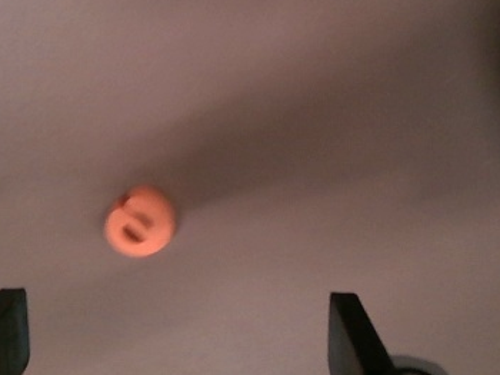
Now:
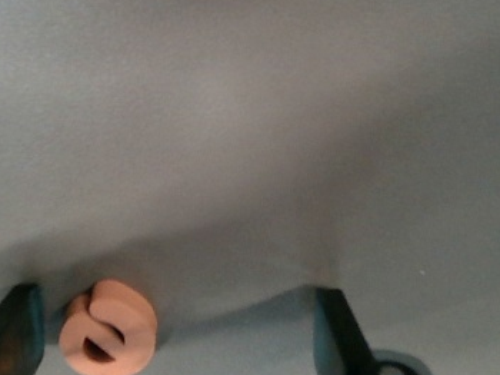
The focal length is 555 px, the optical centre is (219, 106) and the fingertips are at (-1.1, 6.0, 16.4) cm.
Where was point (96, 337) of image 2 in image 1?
[130, 225]
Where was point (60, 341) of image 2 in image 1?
[106, 229]
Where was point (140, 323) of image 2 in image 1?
[163, 216]
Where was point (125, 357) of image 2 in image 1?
[151, 238]
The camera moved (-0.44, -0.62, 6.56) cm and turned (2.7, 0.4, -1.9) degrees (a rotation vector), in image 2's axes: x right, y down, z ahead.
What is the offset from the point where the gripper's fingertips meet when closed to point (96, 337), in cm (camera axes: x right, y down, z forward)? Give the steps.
Same point in image 1: (130, 225)
Lens distortion: small
With the camera's turn undone = (130, 225) rotated by (-2.7, -0.4, 1.9) degrees = (121, 250)
Shift in y = 250 − 337 = -87 px
Pixels from centre = 250 − 106 = 144 px
Depth = (focal length × move down − pixels from centre × move ahead) / shift = (555 × (-0.62) − 144 × 6.56) / (-87) = (-344.1 − 944.64) / (-87) = -1288.74 / (-87) = 14.8 cm
Right of the camera = (x − centre x) × depth / focal length = (96 − 219) × 14.8 / 555 = -3.3 cm
Down from the camera = (y − centre y) × depth / focal length = (337 − 106) × 14.8 / 555 = 6.2 cm
From the fingertips = (right, down, depth) − fingertips = (-3.3, 6.2, 14.8) − (-1.1, 6.0, 16.4) = (-2.2, 0.2, -1.6) cm
Between the fingers? maybe
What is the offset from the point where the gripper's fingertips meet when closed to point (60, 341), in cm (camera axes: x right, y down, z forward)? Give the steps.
Same point in image 1: (106, 229)
Lens distortion: small
With the camera's turn undone = (106, 229) rotated by (-2.7, -0.4, 1.9) degrees = (96, 253)
Shift in y = 253 − 341 = -88 px
Pixels from centre = 253 − 106 = 147 px
Depth = (focal length × move down − pixels from centre × move ahead) / shift = (555 × (-0.62) − 147 × 6.56) / (-88) = (-344.1 − 964.32) / (-88) = -1308.42 / (-88) = 14.9 cm
Right of the camera = (x − centre x) × depth / focal length = (60 − 219) × 14.9 / 555 = -4.3 cm
Down from the camera = (y − centre y) × depth / focal length = (341 − 106) × 14.9 / 555 = 6.3 cm
From the fingertips = (right, down, depth) − fingertips = (-4.3, 6.3, 14.9) − (-1.1, 6.0, 16.4) = (-3.2, 0.3, -1.5) cm
Between the fingers? maybe
